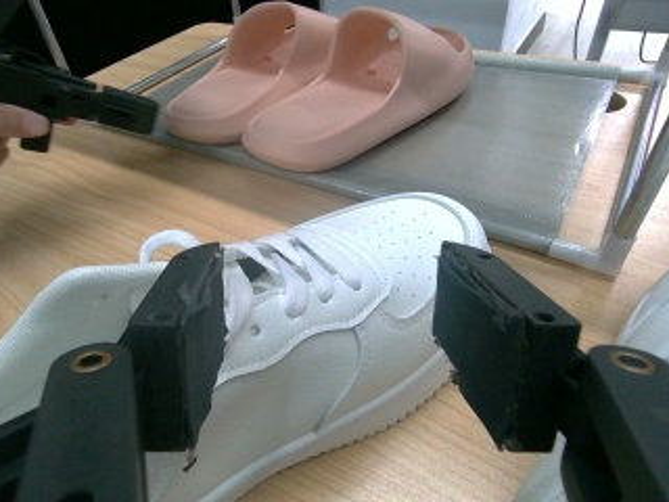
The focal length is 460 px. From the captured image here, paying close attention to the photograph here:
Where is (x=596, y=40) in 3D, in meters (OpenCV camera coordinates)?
(0.825, -0.665, 1.511)

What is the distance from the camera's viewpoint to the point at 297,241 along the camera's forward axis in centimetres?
18.9

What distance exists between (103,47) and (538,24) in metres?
1.885

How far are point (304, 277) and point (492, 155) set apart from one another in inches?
9.33

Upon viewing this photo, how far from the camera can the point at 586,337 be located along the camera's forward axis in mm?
235

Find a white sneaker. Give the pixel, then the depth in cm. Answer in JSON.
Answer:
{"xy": [310, 314], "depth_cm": 15.4}

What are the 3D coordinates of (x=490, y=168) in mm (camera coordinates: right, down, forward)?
(111, -60, 339)

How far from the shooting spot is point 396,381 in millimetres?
186

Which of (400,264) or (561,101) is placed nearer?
(400,264)

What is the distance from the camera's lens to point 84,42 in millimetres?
1045

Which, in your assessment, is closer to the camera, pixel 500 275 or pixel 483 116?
pixel 500 275

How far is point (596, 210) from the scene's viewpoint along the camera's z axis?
0.305 m

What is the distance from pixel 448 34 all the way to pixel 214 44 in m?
0.308

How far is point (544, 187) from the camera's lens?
0.319 meters

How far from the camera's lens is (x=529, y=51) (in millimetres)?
2049

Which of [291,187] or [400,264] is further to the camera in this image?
[291,187]

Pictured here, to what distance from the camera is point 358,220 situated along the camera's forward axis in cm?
21.7

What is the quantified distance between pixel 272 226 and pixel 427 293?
150mm
